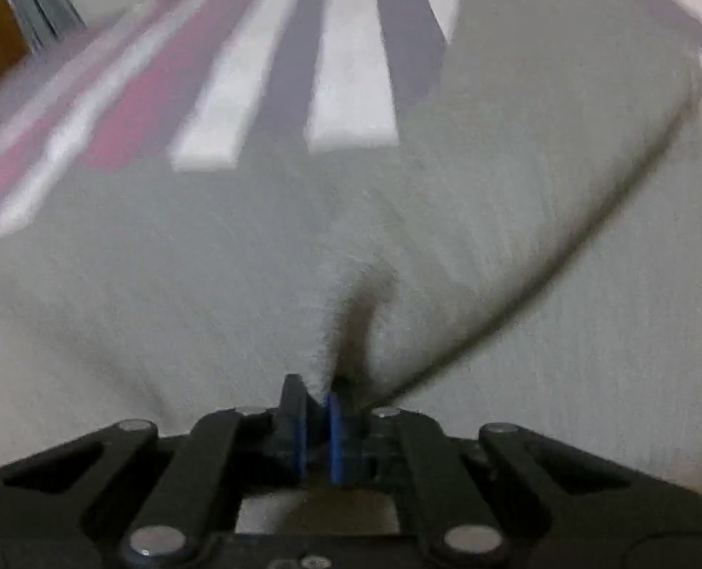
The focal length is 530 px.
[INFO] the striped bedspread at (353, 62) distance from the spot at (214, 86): 14.3 cm
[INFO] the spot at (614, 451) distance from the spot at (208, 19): 78.0 cm
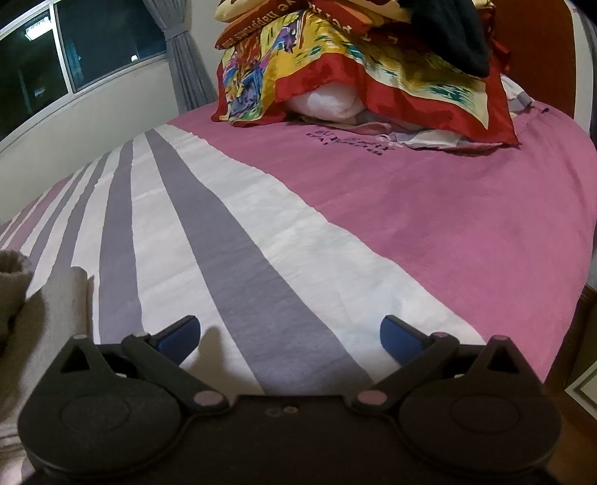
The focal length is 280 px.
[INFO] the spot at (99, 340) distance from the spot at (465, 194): 34.0 cm
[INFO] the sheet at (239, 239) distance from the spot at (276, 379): 12.8 cm
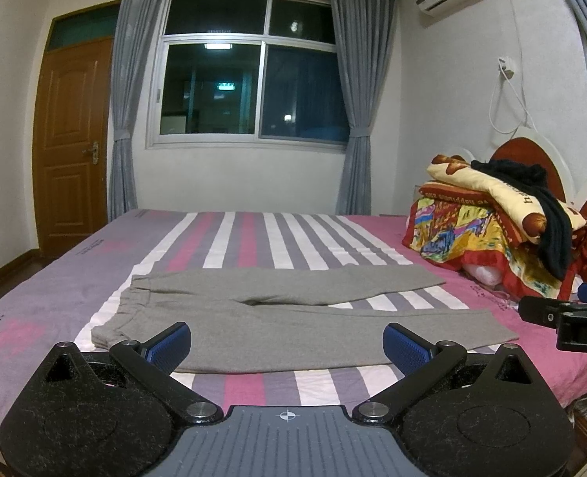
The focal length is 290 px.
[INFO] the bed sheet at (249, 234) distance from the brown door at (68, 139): 204.5 cm
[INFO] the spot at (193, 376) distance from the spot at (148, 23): 251.7 cm
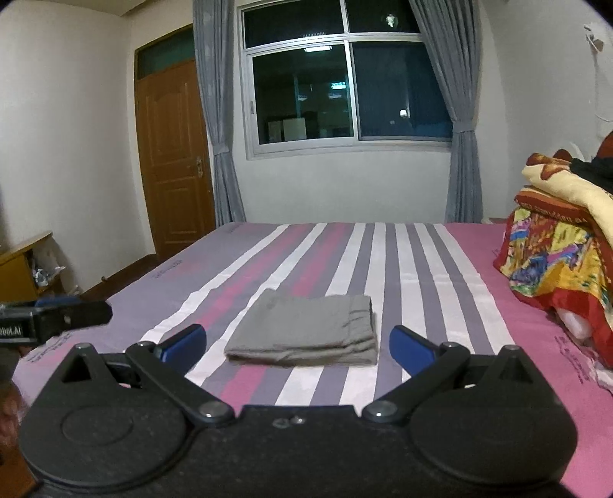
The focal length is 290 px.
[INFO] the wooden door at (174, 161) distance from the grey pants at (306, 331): 241.9 cm
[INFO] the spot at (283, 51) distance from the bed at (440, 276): 216.2 cm
